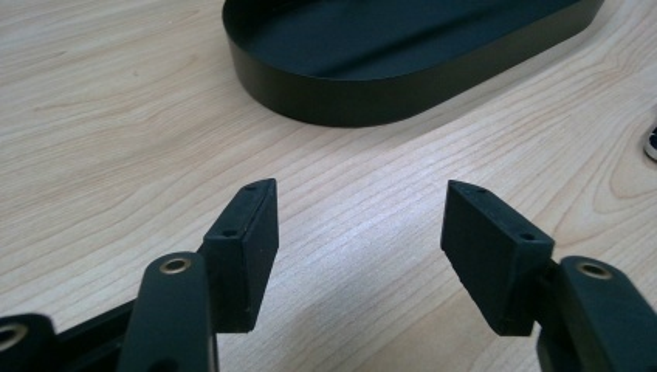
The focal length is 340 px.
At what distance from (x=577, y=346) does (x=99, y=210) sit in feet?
0.583

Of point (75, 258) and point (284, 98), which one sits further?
point (284, 98)

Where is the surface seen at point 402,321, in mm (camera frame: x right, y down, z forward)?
(27, 50, 124)

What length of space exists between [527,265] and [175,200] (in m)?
0.143

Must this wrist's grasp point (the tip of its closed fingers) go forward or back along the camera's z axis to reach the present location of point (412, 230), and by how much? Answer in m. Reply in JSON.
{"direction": "forward", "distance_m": 0.032}

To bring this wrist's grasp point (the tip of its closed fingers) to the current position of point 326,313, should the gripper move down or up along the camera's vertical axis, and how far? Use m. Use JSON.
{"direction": "down", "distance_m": 0.040}

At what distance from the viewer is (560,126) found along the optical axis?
0.595 feet

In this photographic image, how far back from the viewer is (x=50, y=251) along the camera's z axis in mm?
142

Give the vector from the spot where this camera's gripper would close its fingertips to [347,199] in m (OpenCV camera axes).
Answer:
(-0.001, -0.002, 0.043)

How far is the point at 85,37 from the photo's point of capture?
9.64 inches

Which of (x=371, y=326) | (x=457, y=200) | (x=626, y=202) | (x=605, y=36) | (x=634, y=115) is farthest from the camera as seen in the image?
(x=605, y=36)

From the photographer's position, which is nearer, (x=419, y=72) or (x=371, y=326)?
(x=371, y=326)

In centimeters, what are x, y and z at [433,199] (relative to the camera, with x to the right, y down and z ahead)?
(4.8, 0.6, 15.5)

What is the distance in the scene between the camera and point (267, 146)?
6.93 inches

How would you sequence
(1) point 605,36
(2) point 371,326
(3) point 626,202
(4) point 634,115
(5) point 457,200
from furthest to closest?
(1) point 605,36
(4) point 634,115
(3) point 626,202
(2) point 371,326
(5) point 457,200

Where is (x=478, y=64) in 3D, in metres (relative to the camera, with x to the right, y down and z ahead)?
(0.084, -0.069, 0.188)

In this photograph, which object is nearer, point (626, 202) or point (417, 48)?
point (626, 202)

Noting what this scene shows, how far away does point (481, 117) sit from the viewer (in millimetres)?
187

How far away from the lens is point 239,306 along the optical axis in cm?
7.3

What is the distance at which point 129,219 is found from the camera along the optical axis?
151 mm

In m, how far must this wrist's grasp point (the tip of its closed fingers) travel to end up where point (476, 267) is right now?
0.042

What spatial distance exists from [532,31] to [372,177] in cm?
13.7

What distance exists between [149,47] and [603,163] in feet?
0.934

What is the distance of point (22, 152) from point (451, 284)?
0.222 m

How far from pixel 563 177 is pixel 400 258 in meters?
0.093

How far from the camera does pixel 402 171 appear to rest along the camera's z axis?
0.165 m

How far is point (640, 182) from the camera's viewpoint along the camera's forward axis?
158mm
